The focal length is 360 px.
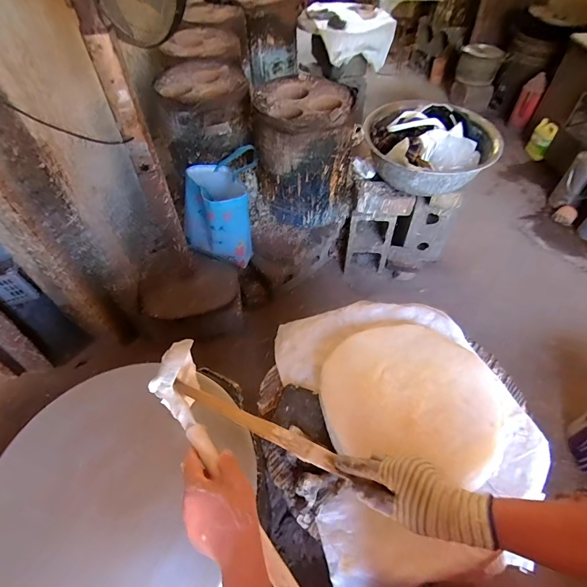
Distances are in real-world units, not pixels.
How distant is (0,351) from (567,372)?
2.403m

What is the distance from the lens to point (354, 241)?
5.730 feet

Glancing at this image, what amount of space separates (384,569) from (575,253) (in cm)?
217.4

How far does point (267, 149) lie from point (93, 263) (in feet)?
2.472

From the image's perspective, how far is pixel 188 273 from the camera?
1527 mm

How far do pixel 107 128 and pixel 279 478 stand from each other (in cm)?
135.1

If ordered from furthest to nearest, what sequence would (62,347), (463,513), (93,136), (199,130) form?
(62,347)
(199,130)
(93,136)
(463,513)

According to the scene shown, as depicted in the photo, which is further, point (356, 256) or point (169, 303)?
point (356, 256)

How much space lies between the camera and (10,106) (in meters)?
0.866

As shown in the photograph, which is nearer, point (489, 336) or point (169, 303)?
point (169, 303)

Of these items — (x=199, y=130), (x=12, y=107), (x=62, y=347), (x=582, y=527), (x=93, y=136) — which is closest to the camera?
(x=582, y=527)

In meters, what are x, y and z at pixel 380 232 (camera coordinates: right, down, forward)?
(0.416, -0.289, 1.724)

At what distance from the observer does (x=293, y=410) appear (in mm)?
783

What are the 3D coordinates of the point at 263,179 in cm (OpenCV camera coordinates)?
(-12.6, -47.4, 150.6)

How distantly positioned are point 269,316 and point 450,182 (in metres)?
0.969

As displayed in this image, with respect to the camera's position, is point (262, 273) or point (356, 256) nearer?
point (262, 273)

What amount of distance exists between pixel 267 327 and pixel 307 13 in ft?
6.613

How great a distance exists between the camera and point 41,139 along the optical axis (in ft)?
3.233

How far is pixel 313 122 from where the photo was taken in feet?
4.025

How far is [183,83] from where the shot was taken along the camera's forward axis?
145.1 cm

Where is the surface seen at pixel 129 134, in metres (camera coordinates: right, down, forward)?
(-0.474, -0.459, 1.047)

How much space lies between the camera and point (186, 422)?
0.459m

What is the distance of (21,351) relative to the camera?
4.876 feet
